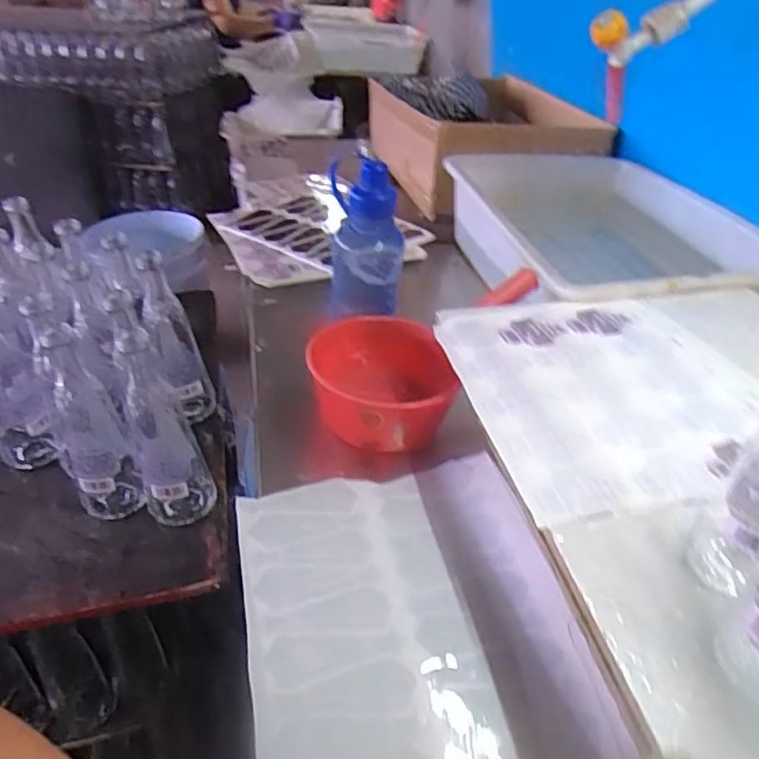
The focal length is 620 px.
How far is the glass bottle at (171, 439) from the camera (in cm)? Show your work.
Edges: (118, 333), (198, 521)
Physical size ≈ 19.9 cm
Apparent size = sqrt((198 - 118)^2 + (521 - 333)^2) = 204 px
Depth = focal length * physical size / apparent size = 620 * 19.9 / 204 = 60.5 cm
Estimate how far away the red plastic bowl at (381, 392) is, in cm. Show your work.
Edges: (312, 383), (459, 383)
Physical size ≈ 16.6 cm
Apparent size = 459 - 312 = 147 px
Depth = focal length * physical size / apparent size = 620 * 16.6 / 147 = 70.0 cm
